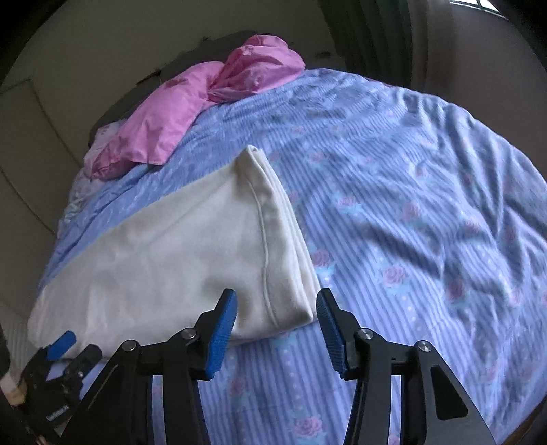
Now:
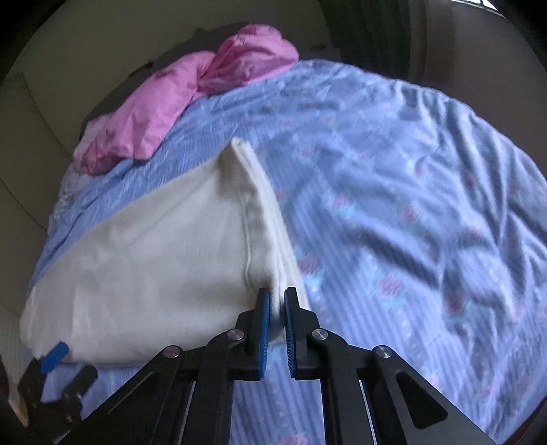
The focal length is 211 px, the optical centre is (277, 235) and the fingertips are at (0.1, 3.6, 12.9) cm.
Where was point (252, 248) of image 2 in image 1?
[269, 245]
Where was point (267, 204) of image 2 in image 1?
[282, 205]
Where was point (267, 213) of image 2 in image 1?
[282, 213]
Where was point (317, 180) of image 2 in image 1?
[326, 183]
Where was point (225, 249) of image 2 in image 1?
[243, 246]
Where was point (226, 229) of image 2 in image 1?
[244, 228]
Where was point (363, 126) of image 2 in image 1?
[368, 132]
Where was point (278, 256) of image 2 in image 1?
[292, 251]
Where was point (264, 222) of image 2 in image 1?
[280, 221]
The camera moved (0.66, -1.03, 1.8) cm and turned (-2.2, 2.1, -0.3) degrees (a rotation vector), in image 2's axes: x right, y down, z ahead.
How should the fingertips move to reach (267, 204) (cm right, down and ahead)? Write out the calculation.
Match in image 1: (282, 205)
Lens distortion: small
Corrected for the turn = (282, 205) rotated by (2.2, -2.1, 0.3) degrees = (274, 197)
Disparity in x = 274 - 267 = 7 px, too small to triangulate
Estimated depth ≈ 18.9 cm
Right of the camera = (x - centre x) · depth / focal length = (267 - 277) · 18.9 / 211 = -0.9 cm
Down from the camera = (y - centre y) · depth / focal length = (204 - 235) · 18.9 / 211 = -2.8 cm
From the fingertips = (right, down, depth) - fingertips = (-0.9, -2.8, 18.9) - (0.1, 3.6, 12.9) = (-1.0, -6.4, 6.0) cm
Would the fingertips close on that exact spot? no
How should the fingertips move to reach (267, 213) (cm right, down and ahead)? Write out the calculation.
Match in image 1: (282, 213)
Lens distortion: small
Corrected for the turn = (282, 213) rotated by (2.2, -2.1, 0.3) degrees = (274, 205)
Disparity in y = 205 - 213 = -8 px, too small to triangulate
Estimated depth ≈ 18.3 cm
Right of the camera = (x - centre x) · depth / focal length = (267 - 277) · 18.3 / 211 = -0.9 cm
Down from the camera = (y - centre y) · depth / focal length = (213 - 235) · 18.3 / 211 = -1.9 cm
From the fingertips = (right, down, depth) - fingertips = (-0.9, -1.9, 18.3) - (0.1, 3.6, 12.9) = (-1.0, -5.5, 5.4) cm
Would the fingertips close on that exact spot? no
